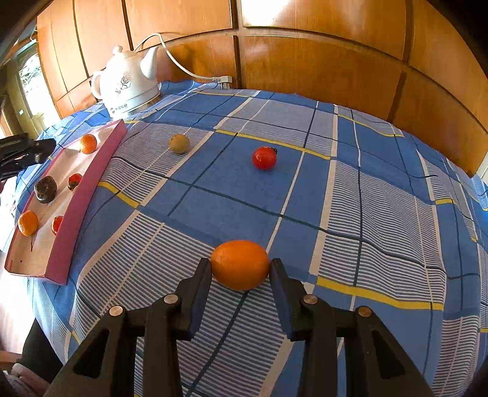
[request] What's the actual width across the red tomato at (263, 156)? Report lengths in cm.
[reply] 2.6 centimeters.
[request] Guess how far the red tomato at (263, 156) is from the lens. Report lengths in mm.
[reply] 189 millimeters.
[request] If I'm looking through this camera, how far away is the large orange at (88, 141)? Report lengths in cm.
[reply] 24.0 centimeters.
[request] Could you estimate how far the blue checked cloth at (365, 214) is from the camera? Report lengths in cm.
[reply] 15.9 centimeters.
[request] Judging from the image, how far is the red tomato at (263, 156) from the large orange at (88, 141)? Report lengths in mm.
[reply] 312 millimeters.
